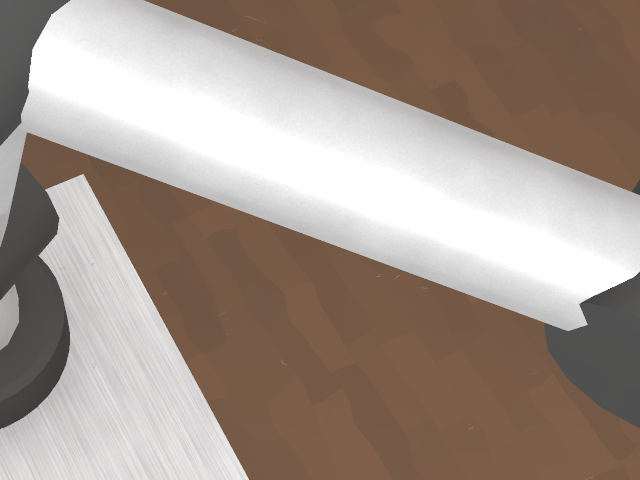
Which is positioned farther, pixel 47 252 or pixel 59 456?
pixel 47 252

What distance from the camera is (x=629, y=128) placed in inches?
76.84

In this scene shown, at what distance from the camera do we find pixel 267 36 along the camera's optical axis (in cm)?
201.5

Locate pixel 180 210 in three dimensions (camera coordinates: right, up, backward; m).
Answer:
(-0.147, 0.031, -1.890)

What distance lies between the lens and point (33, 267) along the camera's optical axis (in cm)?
92.0

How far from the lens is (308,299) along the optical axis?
6.019 feet

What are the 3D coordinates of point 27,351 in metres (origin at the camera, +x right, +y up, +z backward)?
(-0.146, -0.055, -0.894)

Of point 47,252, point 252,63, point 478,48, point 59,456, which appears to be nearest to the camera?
point 252,63

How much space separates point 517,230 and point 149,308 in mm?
319

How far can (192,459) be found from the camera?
35.51 inches

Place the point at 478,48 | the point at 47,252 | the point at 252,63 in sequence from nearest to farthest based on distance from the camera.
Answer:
the point at 252,63 → the point at 47,252 → the point at 478,48

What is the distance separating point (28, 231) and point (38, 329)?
79 mm

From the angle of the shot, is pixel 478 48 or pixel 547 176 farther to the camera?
pixel 478 48

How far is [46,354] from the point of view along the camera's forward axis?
895 mm

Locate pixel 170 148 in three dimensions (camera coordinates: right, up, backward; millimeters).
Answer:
(-54, 33, -652)

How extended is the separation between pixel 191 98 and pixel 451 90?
1349mm

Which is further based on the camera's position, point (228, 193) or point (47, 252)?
point (47, 252)

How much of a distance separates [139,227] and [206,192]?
1.217 meters

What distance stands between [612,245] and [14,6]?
242 millimetres

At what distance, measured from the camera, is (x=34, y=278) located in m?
0.916

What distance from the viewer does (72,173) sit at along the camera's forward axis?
191.4 cm

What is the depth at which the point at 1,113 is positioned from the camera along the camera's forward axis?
629 millimetres

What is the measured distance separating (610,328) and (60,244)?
1.226ft
